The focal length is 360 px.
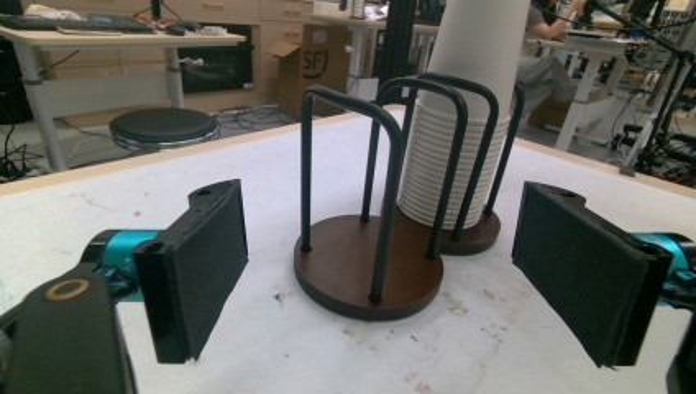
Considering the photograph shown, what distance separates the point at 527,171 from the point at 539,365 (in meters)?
0.33

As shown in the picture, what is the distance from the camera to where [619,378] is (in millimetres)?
200

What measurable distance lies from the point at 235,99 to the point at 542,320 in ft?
9.42

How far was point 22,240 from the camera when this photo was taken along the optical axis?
0.25 meters

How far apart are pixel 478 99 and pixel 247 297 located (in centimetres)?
20.8

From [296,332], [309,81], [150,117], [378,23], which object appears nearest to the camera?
[296,332]

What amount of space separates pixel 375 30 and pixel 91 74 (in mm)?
1843

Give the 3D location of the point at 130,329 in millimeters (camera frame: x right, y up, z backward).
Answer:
(-121, -73, -196)

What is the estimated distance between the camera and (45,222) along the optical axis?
10.76 inches

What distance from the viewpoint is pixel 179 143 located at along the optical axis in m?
1.06

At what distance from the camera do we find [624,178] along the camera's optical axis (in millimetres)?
513

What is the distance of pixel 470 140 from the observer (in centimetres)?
26.1

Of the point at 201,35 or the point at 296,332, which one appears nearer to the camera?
the point at 296,332

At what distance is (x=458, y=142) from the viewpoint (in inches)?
8.75

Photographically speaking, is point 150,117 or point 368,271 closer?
point 368,271

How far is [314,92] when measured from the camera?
185 millimetres

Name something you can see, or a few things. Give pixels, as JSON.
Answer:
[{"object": "holder", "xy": [370, 274]}]

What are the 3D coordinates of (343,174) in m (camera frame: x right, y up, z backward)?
(-0.005, 0.025, -0.404)
